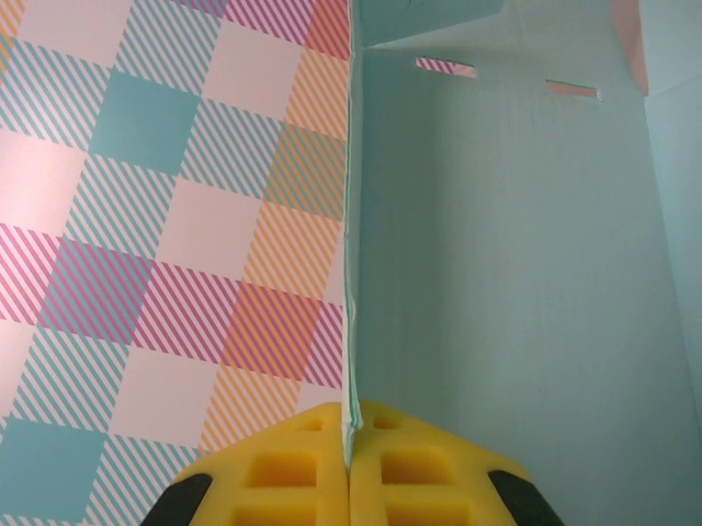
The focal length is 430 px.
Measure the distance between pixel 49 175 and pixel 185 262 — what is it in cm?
15.4

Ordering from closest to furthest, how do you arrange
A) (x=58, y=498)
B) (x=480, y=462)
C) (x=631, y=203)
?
(x=480, y=462) < (x=631, y=203) < (x=58, y=498)

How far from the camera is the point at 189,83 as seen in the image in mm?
444

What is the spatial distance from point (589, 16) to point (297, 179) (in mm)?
331

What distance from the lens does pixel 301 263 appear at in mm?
458

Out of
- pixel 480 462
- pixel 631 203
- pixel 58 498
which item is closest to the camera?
pixel 480 462

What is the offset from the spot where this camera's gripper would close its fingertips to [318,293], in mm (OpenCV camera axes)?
(-29, -5, 367)

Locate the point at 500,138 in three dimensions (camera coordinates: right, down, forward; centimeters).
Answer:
(5.6, -4.6, 15.5)

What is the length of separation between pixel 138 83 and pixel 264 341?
0.962 ft

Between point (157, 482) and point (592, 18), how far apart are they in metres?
0.496

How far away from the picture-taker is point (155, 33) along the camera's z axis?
439 mm

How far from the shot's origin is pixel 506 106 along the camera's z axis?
158mm

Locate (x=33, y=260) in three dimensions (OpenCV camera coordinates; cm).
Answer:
(-30.1, -0.4, 41.2)

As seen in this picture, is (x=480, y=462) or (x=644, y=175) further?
(x=644, y=175)

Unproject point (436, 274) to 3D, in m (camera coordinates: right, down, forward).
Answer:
(0.030, 0.003, 0.144)

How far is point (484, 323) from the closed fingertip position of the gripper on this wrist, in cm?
6.7

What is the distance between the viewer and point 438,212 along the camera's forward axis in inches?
5.86

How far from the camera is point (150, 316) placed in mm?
430

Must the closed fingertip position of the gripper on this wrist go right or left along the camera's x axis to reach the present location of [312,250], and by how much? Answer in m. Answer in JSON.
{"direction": "left", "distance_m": 0.036}

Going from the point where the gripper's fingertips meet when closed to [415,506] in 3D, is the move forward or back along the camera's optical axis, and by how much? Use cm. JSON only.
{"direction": "back", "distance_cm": 3.3}

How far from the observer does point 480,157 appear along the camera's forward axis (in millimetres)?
154

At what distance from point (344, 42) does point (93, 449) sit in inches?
19.58

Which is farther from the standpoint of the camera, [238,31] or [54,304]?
[238,31]

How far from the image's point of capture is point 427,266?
0.144 metres

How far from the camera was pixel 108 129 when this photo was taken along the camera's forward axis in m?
0.428

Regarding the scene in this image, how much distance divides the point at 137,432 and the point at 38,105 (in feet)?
1.102

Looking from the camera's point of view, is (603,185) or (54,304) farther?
(54,304)
